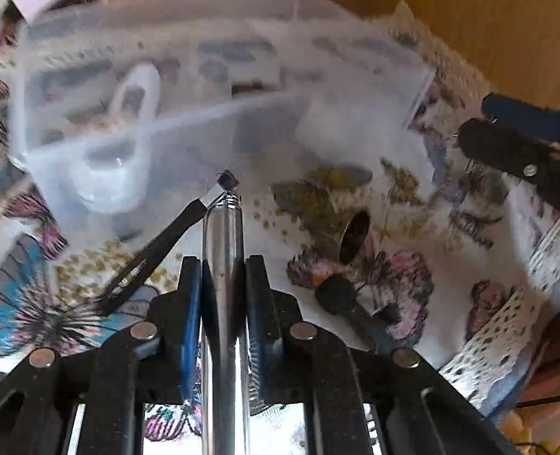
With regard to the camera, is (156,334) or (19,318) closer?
(156,334)

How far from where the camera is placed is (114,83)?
230 mm

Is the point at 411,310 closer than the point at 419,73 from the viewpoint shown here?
Yes

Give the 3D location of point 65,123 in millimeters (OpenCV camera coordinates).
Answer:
(-150, -71, 193)

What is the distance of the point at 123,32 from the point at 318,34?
0.18 m

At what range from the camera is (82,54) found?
222mm

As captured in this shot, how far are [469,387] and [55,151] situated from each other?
0.23 metres

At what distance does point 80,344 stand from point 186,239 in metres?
0.07

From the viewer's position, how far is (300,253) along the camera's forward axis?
18.2cm

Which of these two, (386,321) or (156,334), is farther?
(386,321)

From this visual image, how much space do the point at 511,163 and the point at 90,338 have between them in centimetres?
19.6

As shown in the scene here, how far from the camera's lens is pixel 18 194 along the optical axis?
0.501 ft

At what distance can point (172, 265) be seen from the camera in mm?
159

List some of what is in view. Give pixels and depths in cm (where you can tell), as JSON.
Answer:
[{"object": "shiny metal cylinder", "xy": [223, 310], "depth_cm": 10.6}, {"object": "clear plastic bin", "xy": [170, 136]}, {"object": "small brass thimble-like cup", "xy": [353, 237], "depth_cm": 19.6}, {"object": "butterfly cloth", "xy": [18, 310], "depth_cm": 12.1}, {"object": "black strap", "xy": [149, 256]}]

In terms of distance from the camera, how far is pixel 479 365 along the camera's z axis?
160 mm

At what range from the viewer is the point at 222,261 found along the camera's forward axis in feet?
0.38

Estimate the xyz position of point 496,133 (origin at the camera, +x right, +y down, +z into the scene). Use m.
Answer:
(0.095, -0.035, 0.118)

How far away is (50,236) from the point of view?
0.15 meters
